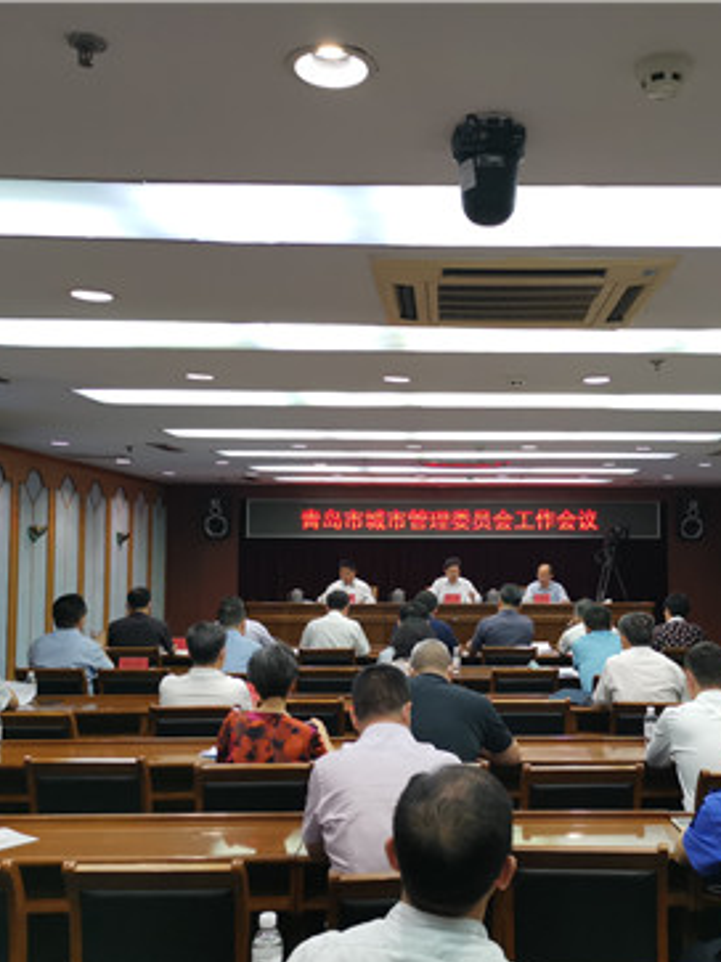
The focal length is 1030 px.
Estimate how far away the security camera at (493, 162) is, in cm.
213.0
